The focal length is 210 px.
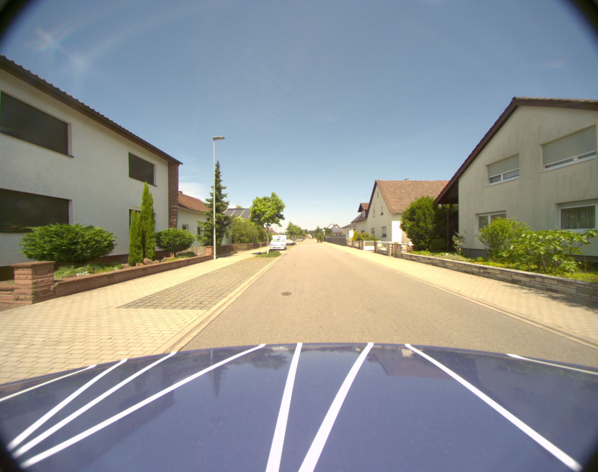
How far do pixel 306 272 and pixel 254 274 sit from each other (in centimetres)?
236

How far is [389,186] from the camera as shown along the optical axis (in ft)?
90.5

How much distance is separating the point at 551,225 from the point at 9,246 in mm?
20194

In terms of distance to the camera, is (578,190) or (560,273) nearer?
(560,273)

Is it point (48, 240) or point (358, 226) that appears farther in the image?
point (358, 226)

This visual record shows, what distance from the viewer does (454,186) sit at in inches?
586

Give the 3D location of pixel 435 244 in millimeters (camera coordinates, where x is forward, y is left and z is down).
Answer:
(16161, -10417, 482)

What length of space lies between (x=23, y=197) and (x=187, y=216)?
931 centimetres

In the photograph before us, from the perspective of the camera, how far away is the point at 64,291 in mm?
5263

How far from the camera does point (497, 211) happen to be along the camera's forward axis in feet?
39.0

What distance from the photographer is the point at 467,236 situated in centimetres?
1378

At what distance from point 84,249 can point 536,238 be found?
1477cm

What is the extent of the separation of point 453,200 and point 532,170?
621 centimetres

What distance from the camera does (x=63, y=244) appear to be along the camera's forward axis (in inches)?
237

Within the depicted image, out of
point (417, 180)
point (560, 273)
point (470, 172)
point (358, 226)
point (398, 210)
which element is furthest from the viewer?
point (358, 226)

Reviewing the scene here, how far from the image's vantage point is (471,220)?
1345 cm

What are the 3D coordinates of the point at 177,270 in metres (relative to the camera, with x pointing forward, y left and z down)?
(9.93, 5.82, 1.54)

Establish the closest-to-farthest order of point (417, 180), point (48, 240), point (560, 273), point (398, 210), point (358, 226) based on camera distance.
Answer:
point (48, 240) < point (560, 273) < point (398, 210) < point (417, 180) < point (358, 226)

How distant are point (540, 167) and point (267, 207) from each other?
50.9 feet

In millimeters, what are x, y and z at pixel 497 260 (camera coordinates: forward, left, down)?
(9879, -9266, 1036)

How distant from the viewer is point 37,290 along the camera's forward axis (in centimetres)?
473

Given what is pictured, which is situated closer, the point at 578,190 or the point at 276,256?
the point at 578,190

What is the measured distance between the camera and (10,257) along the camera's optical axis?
21.2 ft
